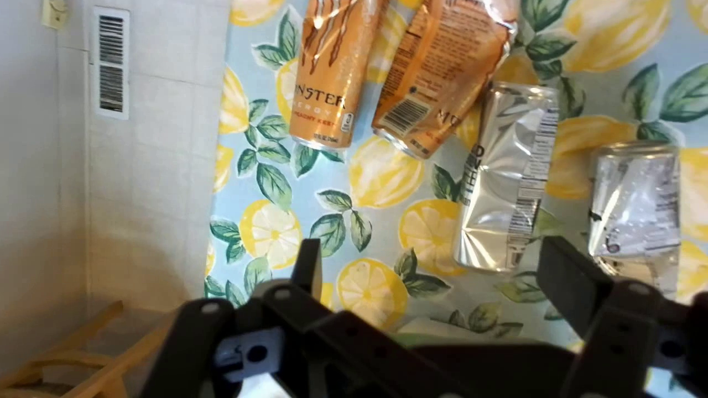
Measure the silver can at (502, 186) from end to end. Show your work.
Real size ≈ 14.4 cm
Edges: (486, 270), (523, 85)
Size in pixels = √((523 − 486)² + (270 − 85)²) = 189 px
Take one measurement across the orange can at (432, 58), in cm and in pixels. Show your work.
Real size ≈ 7.6 cm
Edges: (402, 39), (481, 89)
Size in pixels = √((481 − 402)² + (89 − 39)²) = 93 px
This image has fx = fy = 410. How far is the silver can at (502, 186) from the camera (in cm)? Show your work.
Depth = focal length × real size ÷ size in pixels = 410 × 14.4 ÷ 189 = 31.2 cm
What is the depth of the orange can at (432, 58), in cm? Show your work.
Depth = focal length × real size ÷ size in pixels = 410 × 7.6 ÷ 93 = 33.5 cm
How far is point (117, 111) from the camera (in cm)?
130.2
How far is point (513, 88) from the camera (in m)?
0.290
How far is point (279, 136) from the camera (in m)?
0.400
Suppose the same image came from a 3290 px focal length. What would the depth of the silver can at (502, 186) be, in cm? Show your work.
Depth = focal length × real size ÷ size in pixels = 3290 × 14.4 ÷ 189 = 250.7 cm
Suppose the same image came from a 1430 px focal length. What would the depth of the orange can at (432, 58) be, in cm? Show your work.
Depth = focal length × real size ÷ size in pixels = 1430 × 7.6 ÷ 93 = 116.9 cm
